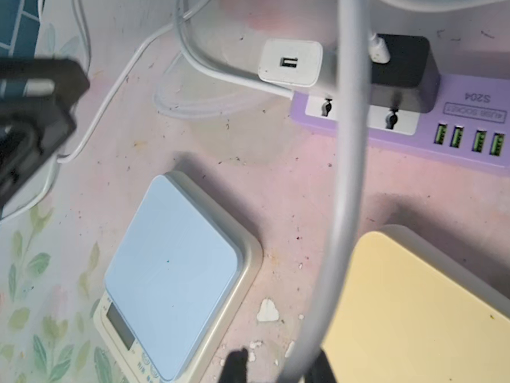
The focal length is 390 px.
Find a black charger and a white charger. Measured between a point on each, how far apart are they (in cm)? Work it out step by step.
Black charger: at (405, 69), depth ≈ 21.2 cm
White charger: at (290, 61), depth ≈ 23.5 cm
Gap in the image plane ≈ 6.2 cm
Depth gap = 23.5 − 21.2 = 2.3 cm
Total distance = √(gap in the image plane² + depth gap²) = √(6.2² + 2.3²) = 6.6 cm
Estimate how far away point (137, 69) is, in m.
0.462
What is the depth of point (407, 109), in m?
0.250
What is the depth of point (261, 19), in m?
0.375
